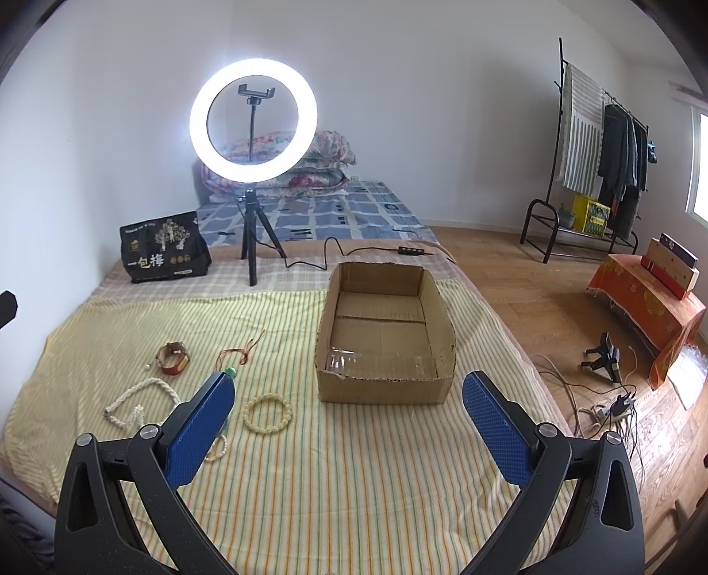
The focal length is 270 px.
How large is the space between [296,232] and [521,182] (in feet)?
6.063

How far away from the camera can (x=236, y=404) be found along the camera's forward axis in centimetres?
30.8

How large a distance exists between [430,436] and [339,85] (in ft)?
5.815

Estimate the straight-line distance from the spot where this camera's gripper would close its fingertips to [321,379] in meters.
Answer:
0.176

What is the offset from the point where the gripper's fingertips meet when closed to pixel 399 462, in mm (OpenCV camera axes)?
(54, 146, 122)

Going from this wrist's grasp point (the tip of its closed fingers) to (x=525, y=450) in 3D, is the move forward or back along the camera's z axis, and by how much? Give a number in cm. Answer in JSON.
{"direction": "back", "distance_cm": 7.4}

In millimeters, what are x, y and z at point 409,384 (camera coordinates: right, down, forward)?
(67, 99, 282)

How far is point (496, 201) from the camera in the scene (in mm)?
1770

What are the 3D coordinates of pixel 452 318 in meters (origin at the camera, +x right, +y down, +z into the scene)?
(0.185, 0.043, 0.457)

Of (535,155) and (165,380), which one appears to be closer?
(165,380)

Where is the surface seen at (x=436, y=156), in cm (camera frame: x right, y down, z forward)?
(58.6, -92.1, 159.3)

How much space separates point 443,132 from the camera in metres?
1.491

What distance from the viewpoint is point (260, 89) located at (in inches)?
15.04

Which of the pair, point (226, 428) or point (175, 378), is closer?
point (226, 428)

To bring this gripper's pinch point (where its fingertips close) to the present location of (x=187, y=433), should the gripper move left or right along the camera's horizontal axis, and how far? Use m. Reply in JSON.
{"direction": "left", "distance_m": 0.050}

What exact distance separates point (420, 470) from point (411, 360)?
0.162 metres

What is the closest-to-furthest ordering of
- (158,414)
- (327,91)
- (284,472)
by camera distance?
(284,472)
(158,414)
(327,91)

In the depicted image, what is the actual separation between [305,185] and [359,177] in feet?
1.898

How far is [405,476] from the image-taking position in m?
0.237

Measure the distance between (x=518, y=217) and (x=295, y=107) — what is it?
208.1 cm

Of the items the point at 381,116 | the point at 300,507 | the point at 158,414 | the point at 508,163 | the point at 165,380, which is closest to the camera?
the point at 300,507

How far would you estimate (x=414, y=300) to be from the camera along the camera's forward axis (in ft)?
1.636

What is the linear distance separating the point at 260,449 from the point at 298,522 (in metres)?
0.096

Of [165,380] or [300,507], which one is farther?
[165,380]

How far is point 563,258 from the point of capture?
1.577 m

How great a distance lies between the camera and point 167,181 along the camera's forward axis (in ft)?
2.794

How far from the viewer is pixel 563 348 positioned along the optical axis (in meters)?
0.826
